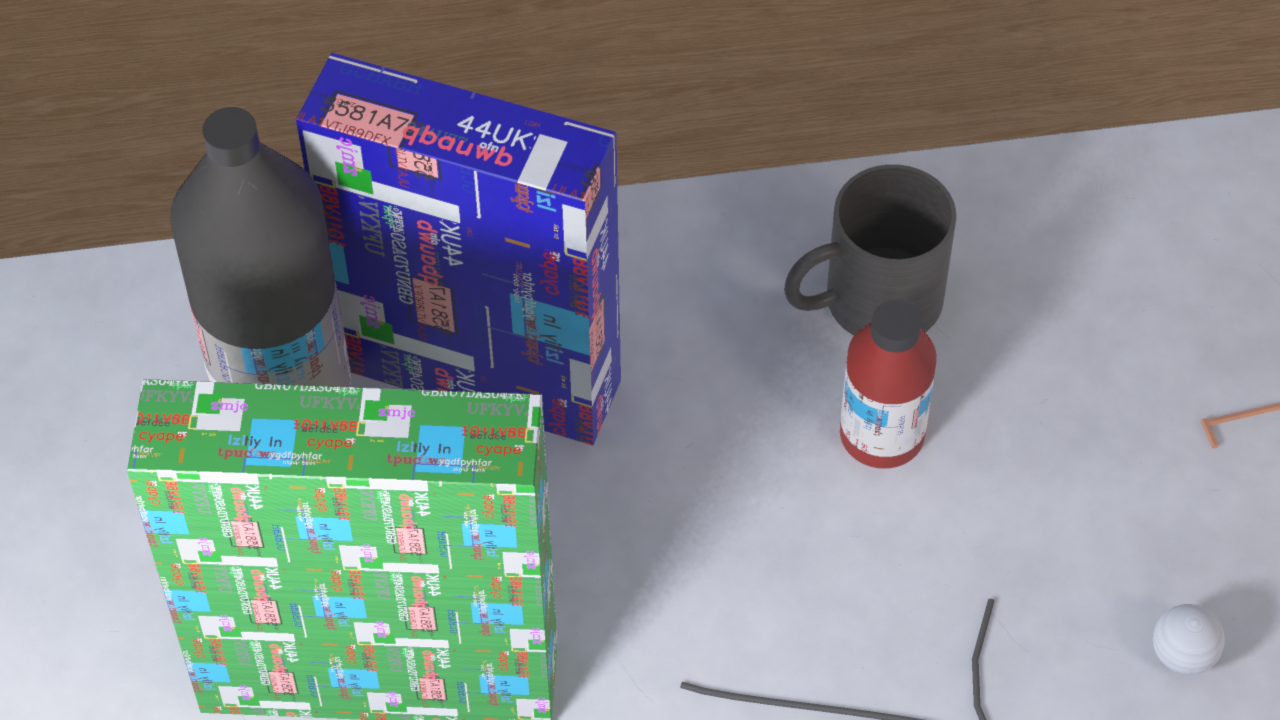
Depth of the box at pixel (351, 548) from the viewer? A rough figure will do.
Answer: 1.5 meters
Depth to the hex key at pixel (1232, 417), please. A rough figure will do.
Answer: 1.8 meters
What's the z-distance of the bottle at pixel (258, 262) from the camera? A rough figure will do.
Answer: 1.6 meters
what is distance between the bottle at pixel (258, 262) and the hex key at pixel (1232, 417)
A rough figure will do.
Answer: 0.6 meters
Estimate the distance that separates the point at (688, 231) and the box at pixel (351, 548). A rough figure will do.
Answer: 0.5 meters
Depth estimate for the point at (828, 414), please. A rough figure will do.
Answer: 1.8 meters
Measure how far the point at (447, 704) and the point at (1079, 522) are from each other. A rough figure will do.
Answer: 0.4 meters
